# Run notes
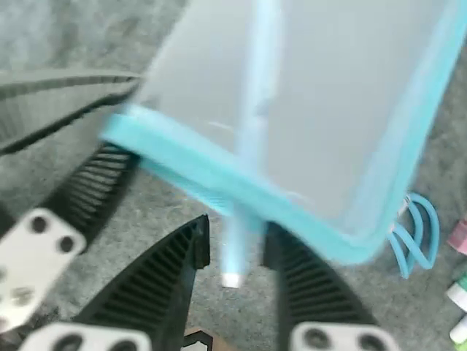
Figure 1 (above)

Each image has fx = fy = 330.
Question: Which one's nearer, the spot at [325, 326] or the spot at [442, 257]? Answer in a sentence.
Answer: The spot at [325, 326] is nearer the lens.

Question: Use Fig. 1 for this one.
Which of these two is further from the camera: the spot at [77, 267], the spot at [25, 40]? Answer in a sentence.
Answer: It would be the spot at [77, 267].

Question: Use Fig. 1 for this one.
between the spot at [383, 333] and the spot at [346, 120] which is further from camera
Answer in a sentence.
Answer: The spot at [346, 120] is the more distant one.

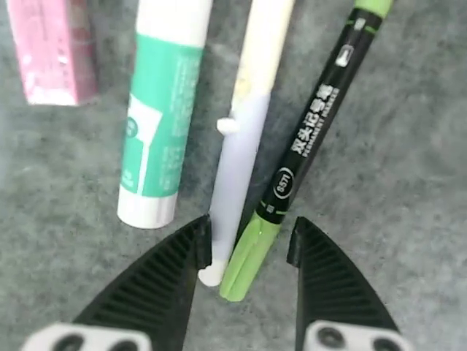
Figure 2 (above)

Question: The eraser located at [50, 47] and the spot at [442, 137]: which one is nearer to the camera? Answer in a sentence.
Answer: That's the eraser located at [50, 47].

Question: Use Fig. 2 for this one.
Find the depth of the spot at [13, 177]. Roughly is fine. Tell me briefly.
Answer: About 12 centimeters from the camera.

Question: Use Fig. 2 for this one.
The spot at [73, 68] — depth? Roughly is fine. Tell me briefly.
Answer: 10 centimeters from the camera.

